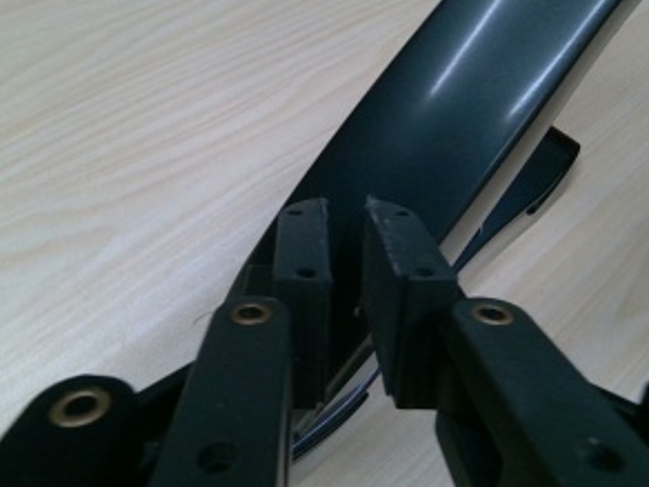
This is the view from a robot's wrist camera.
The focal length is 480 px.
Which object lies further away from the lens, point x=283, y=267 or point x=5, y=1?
point x=5, y=1
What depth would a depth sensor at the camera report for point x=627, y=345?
0.220 m
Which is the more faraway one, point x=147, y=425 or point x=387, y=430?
point x=387, y=430
